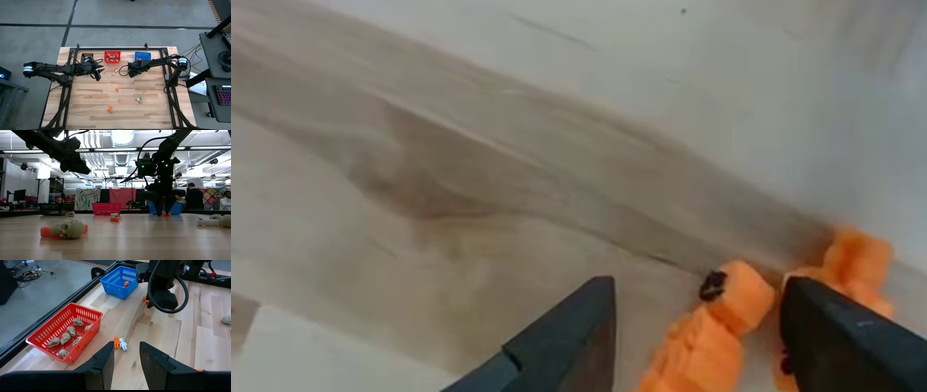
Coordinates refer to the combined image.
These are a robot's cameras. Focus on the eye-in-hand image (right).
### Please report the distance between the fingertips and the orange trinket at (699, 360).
Around 12mm

